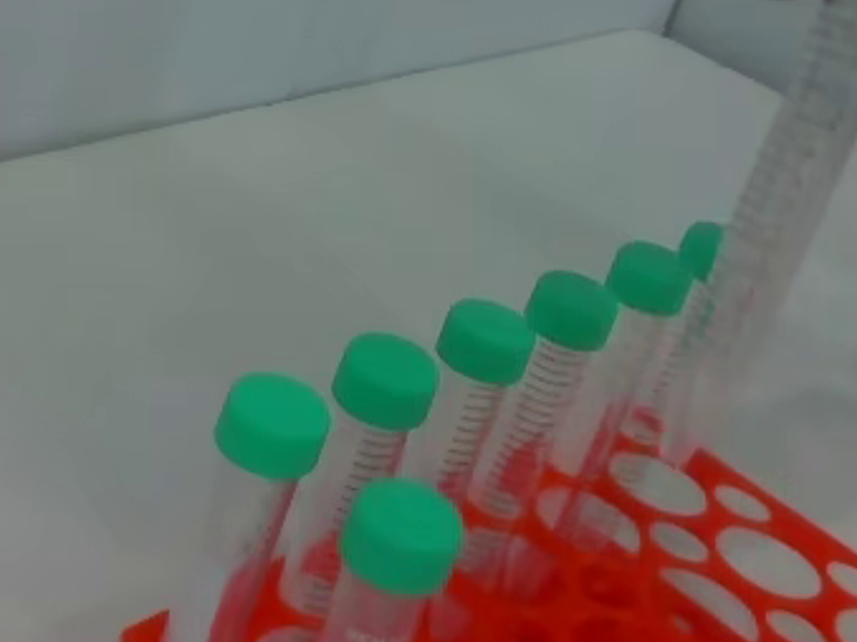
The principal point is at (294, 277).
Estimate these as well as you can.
<question>in camera coordinates (x right, y down, z forward), what is the position of the test tube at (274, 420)? use cm.</question>
<answer>[-0.3, 2.7, 28.4]</answer>
